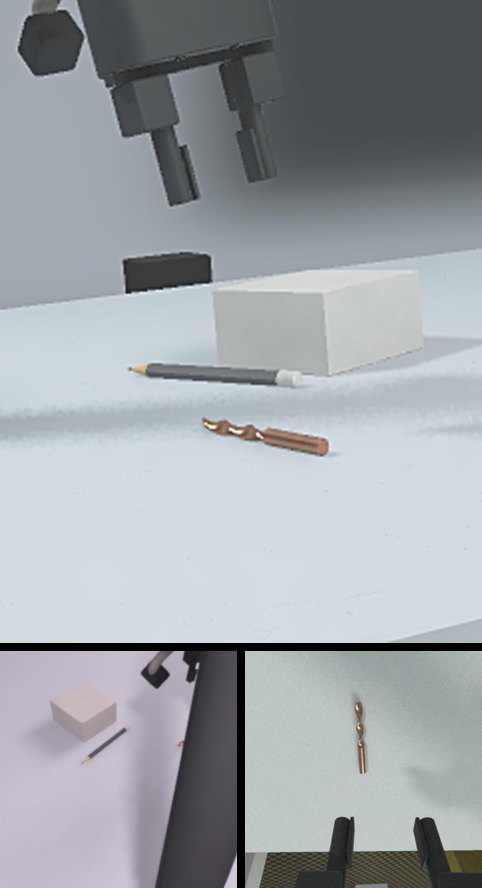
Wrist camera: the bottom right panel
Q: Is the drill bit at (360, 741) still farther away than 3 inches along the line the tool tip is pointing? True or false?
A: True
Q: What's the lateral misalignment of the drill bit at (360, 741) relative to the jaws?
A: 2.0 centimetres to the left
